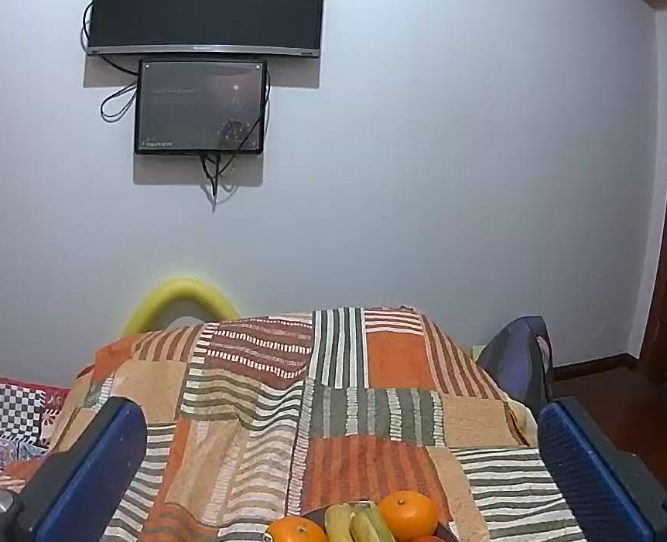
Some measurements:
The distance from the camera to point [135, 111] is 1.33 m.
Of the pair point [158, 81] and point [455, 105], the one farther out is point [455, 105].
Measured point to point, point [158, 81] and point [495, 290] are 1.43 m apart.
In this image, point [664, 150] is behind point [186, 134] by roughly 0.52 m.
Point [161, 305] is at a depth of 1.47 m.
